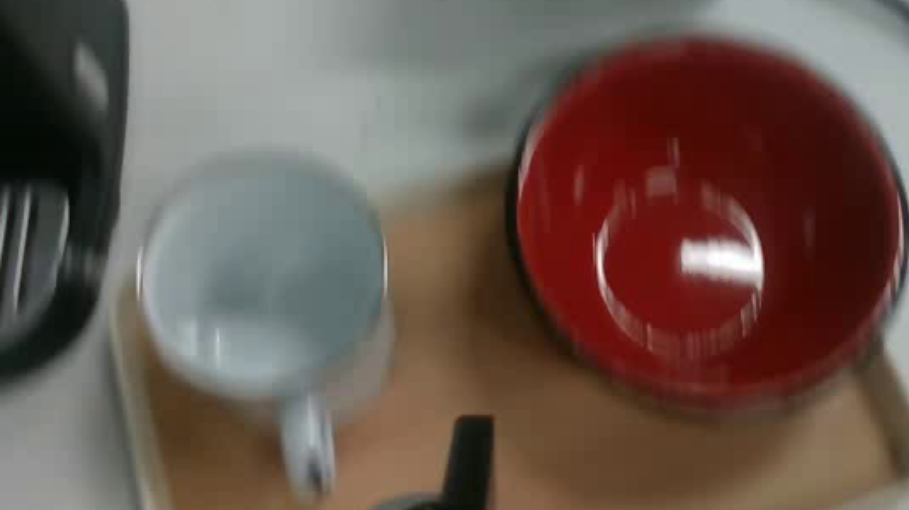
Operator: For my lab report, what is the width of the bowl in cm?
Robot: about 15.0 cm
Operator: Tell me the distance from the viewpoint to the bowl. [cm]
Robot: about 45.6 cm
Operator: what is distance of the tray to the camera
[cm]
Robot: about 42.5 cm
